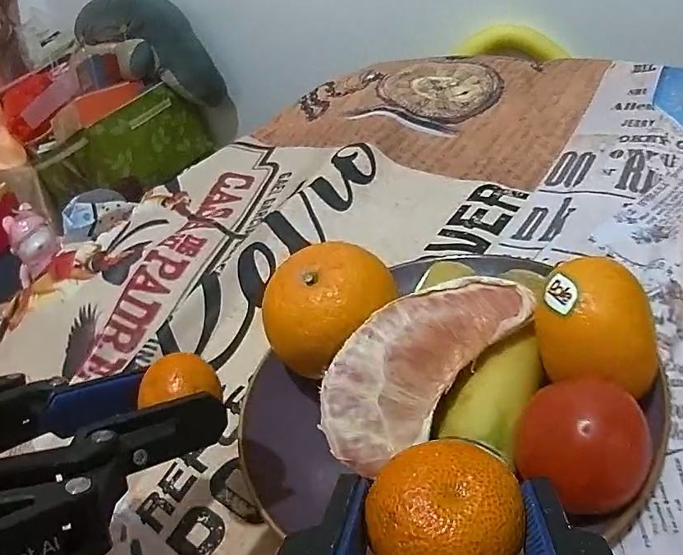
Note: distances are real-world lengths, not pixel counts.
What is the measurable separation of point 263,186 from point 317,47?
1.07 meters

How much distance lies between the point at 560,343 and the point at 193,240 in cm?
32.2

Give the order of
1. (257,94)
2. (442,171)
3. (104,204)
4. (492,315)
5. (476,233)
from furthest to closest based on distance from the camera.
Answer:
(257,94) > (104,204) > (442,171) > (476,233) > (492,315)

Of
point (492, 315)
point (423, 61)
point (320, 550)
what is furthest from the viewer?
point (423, 61)

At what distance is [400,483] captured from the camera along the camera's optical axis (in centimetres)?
10.5

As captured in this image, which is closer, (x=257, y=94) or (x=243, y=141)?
(x=243, y=141)

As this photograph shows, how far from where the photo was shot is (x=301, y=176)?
1.488ft

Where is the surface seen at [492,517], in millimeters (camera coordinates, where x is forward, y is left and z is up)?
(96, -31, -51)

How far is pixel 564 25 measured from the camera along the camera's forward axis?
1.05 metres

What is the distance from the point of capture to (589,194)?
33.4 cm

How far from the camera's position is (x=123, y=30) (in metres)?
1.36

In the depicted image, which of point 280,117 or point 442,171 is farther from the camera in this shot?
point 280,117

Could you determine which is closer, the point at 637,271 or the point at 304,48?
the point at 637,271

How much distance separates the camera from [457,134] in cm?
45.4

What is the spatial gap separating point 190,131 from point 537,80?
1.33 metres

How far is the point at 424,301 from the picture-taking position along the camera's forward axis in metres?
0.20

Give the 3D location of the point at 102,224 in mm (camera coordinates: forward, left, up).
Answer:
(707, 362, 91)

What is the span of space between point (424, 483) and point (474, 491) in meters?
0.01

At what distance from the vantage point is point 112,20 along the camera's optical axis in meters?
1.36

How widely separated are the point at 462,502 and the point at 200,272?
32.7 cm

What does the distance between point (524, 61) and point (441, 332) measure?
0.47m

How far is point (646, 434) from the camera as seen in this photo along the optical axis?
142mm

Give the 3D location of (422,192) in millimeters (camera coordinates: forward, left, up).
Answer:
(399, -62, 68)
